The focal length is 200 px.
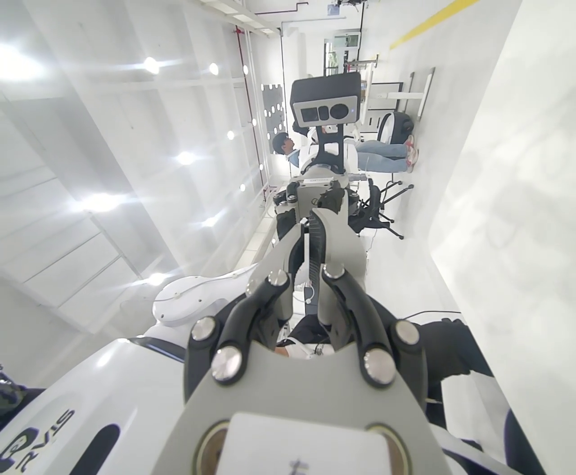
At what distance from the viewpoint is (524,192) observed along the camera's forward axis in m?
0.239

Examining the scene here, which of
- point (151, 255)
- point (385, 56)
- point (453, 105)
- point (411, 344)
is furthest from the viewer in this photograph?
point (385, 56)

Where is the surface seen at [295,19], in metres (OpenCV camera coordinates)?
(-0.234, -5.111, 5.049)

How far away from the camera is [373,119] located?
307.2cm

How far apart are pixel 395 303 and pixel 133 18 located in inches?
199.98

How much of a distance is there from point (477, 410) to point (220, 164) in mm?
4847

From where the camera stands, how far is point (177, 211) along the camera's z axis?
3424 millimetres

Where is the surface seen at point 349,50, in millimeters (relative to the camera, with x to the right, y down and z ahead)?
(1116, -4281, 5000)

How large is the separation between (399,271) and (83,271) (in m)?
3.939

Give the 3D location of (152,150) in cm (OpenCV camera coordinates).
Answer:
(-226.9, -107.4, 298.2)

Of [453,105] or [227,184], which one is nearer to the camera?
[453,105]

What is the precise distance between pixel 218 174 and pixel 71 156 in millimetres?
2190

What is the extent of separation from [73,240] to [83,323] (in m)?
1.047

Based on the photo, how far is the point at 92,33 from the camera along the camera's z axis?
7.343 feet

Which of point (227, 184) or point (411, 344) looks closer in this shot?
point (411, 344)

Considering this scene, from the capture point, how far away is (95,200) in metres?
2.491

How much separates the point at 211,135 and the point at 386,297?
14.359ft

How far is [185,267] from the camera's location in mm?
3648

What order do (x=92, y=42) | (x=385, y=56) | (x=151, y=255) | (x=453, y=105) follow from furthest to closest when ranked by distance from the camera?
(x=385, y=56) → (x=151, y=255) → (x=92, y=42) → (x=453, y=105)

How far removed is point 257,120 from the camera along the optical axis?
17.827ft

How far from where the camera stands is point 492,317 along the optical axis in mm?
270

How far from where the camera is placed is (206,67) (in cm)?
379.6
